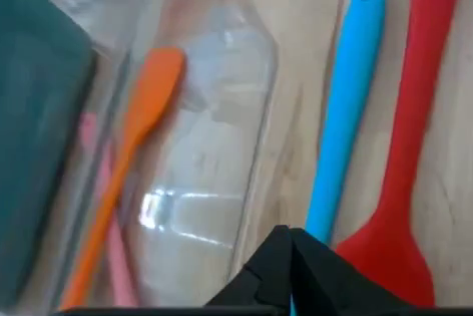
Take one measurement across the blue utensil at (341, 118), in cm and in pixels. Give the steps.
Physical size ≈ 1.4 cm
Opposite edges: (327, 115), (359, 123)
Size in the image = √((359 − 327)² + (123 − 115)²) = 33 px
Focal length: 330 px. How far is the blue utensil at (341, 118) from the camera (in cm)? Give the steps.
Distance from the camera = focal length × physical size ÷ size in the image = 330 × 1.4 ÷ 33 = 14.0 cm
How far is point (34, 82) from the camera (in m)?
0.213
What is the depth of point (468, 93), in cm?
12.1
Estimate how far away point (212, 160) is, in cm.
17.7
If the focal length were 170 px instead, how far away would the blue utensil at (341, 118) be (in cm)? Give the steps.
Distance from the camera = focal length × physical size ÷ size in the image = 170 × 1.4 ÷ 33 = 7.2 cm
